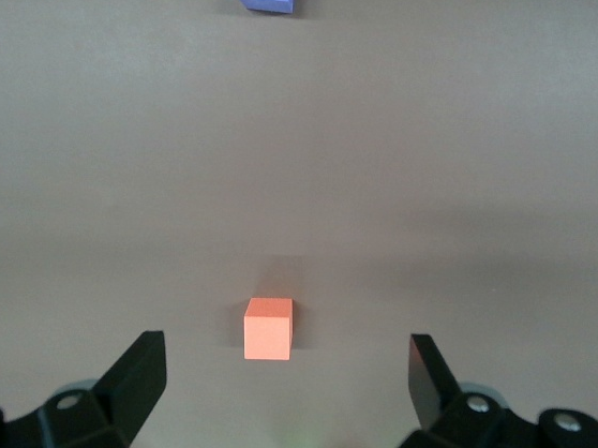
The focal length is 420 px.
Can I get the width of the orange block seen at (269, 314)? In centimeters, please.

6 cm

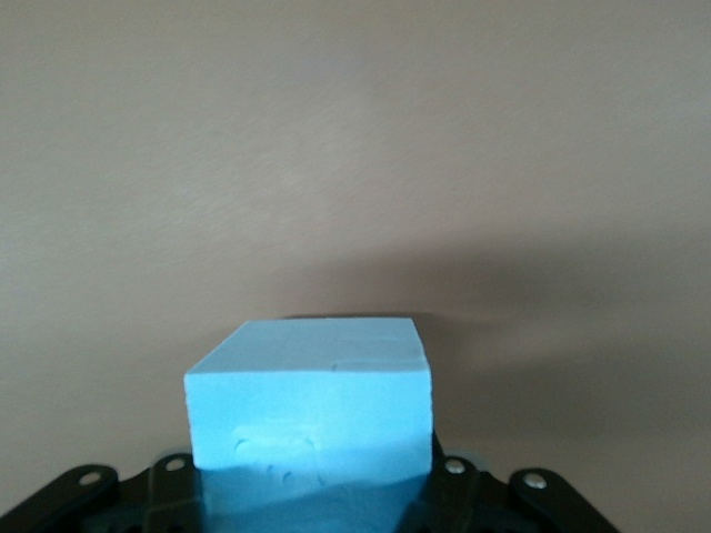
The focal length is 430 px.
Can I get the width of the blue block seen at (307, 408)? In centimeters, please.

6 cm

